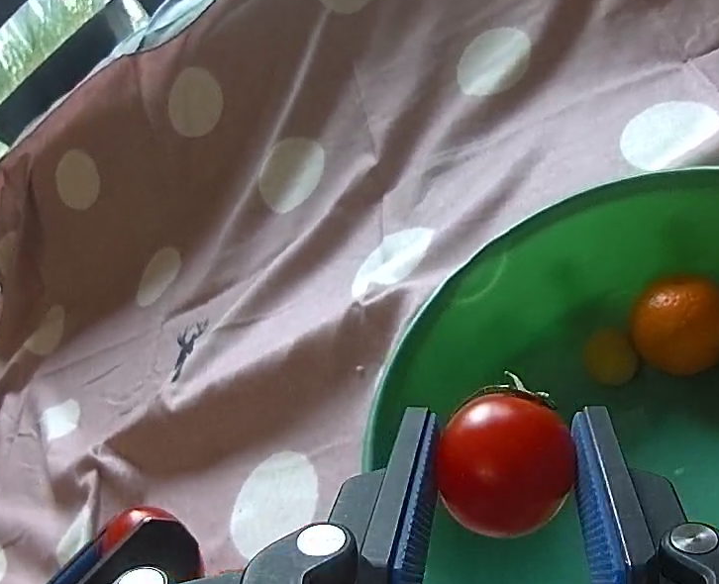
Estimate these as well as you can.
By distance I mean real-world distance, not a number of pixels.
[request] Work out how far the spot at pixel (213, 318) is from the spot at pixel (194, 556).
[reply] approx. 15.3 inches
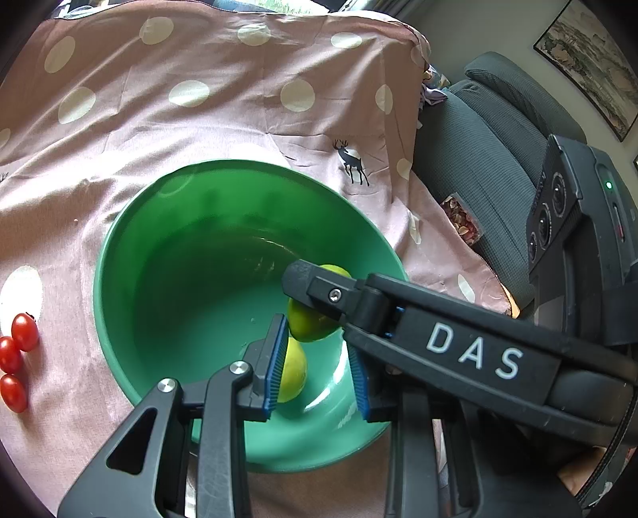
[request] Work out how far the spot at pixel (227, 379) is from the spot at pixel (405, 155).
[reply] approx. 23.5 inches
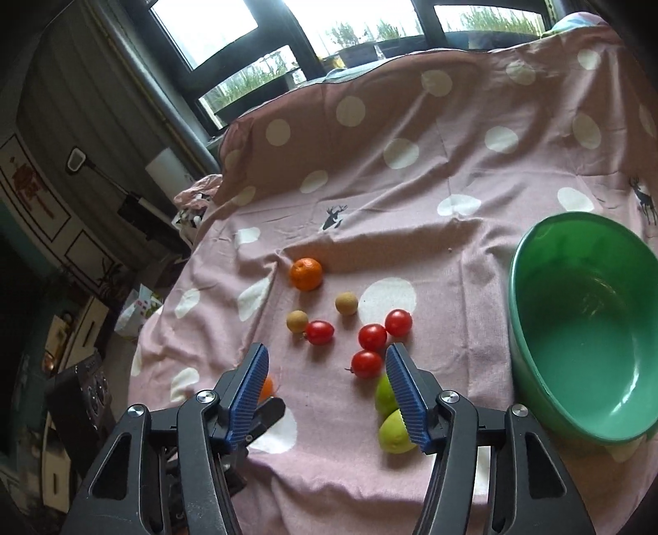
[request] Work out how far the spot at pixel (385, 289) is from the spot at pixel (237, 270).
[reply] approx. 10.8 inches
